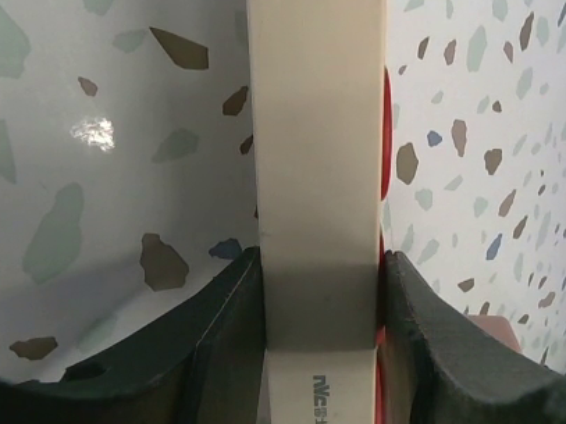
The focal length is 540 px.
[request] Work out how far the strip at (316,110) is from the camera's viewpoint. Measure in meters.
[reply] I'd estimate 0.114 meters.
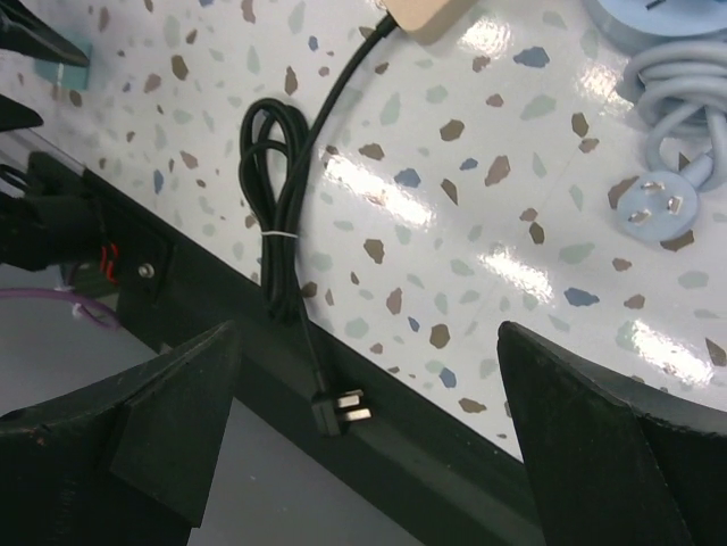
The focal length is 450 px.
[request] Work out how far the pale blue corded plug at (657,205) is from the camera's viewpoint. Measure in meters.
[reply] I'd estimate 0.229 meters.
